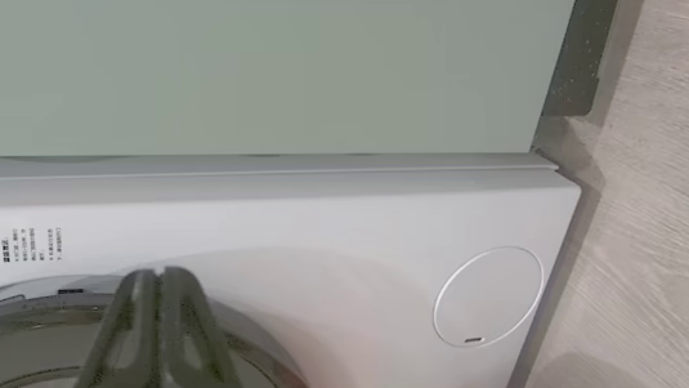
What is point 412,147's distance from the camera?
1.905 ft

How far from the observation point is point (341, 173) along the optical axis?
57.3 centimetres

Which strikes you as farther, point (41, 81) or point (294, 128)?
point (294, 128)

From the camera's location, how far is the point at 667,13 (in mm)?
628

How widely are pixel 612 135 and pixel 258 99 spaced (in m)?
0.350

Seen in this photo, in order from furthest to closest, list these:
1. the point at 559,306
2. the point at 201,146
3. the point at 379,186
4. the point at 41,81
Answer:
the point at 559,306 → the point at 379,186 → the point at 201,146 → the point at 41,81

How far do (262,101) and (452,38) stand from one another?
161 mm

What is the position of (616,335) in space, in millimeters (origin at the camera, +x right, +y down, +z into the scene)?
(245, 134, 667)

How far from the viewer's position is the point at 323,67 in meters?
0.520

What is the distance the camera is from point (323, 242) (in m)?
0.570

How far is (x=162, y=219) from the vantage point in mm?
498

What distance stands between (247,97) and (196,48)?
0.189ft

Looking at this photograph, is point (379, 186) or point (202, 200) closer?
point (202, 200)

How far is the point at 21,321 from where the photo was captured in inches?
17.75

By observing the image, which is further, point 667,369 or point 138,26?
point 667,369

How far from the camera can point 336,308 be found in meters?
0.607

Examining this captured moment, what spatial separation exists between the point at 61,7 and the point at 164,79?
9.2 cm

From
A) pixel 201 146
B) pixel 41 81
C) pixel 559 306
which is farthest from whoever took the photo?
pixel 559 306

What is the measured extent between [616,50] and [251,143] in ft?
1.175

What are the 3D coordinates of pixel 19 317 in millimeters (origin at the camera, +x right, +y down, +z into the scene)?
(-251, 98, 450)

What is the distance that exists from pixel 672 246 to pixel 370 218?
249mm

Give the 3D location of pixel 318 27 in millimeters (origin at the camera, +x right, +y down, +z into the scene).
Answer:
(-21, -126, 506)

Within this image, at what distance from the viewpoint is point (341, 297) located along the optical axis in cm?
60.2
